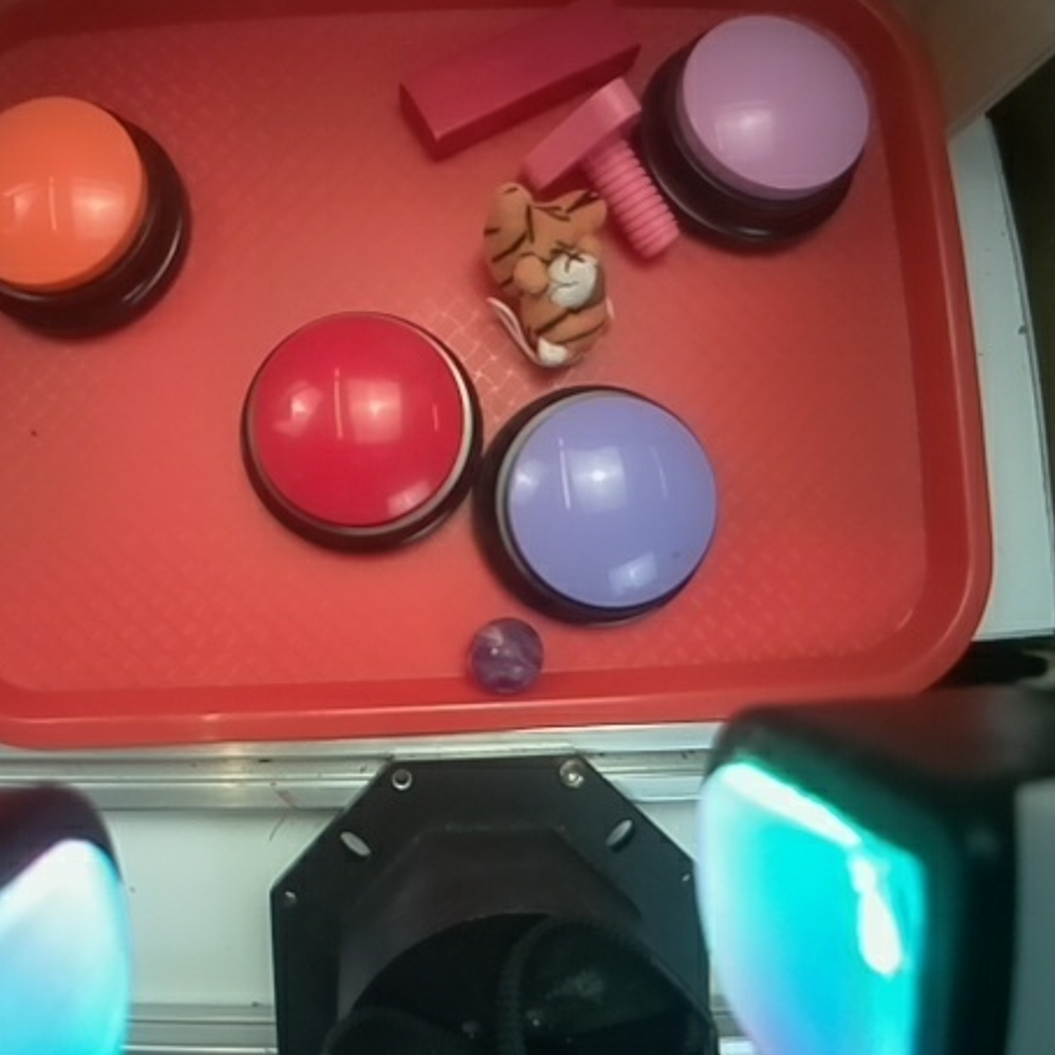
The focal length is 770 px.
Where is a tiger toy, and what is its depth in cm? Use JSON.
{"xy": [540, 245], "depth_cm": 26.0}
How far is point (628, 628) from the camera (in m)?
0.29
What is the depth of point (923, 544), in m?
0.29
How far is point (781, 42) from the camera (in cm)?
26.6
